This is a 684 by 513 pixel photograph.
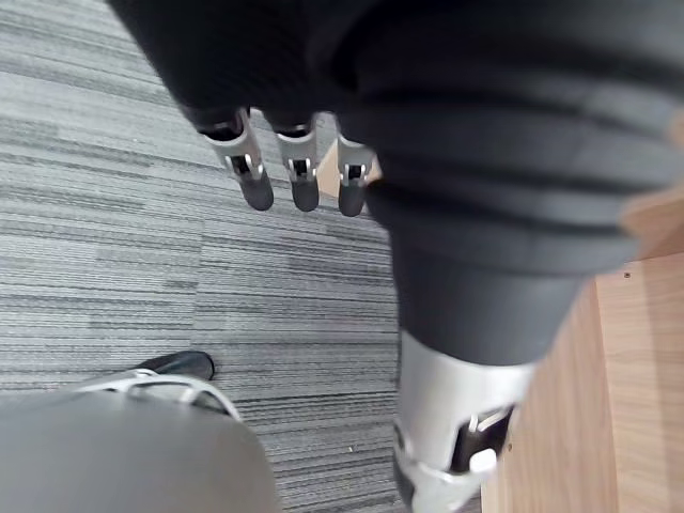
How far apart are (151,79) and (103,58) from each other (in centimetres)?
7.9

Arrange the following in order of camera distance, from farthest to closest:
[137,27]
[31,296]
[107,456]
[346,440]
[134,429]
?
[346,440], [31,296], [134,429], [107,456], [137,27]

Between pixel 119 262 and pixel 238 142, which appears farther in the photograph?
pixel 119 262

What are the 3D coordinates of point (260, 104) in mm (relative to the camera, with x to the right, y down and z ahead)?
(-18, -32, 65)

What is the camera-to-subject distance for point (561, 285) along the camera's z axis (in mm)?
51

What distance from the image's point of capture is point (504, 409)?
0.199ft

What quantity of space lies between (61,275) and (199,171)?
0.861ft

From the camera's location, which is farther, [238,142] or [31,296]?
[31,296]

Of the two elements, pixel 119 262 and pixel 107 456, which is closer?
pixel 107 456

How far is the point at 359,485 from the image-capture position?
59.7 centimetres

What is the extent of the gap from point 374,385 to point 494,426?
613 mm

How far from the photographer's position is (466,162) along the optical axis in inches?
1.83

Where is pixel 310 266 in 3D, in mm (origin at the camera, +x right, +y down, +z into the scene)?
(-78, 6, 623)

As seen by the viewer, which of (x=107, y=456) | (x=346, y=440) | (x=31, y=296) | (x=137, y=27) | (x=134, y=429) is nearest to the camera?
(x=137, y=27)

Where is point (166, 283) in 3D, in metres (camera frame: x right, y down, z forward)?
(-0.303, 0.033, 0.530)

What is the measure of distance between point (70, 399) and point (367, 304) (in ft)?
1.70

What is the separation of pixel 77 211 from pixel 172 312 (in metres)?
0.21

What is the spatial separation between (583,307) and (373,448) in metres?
0.59

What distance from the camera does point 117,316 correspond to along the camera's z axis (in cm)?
50.1

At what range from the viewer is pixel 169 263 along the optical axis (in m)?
0.54

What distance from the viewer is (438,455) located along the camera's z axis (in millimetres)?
64

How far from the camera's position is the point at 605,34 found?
0.04 metres

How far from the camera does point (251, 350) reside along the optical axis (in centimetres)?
56.2
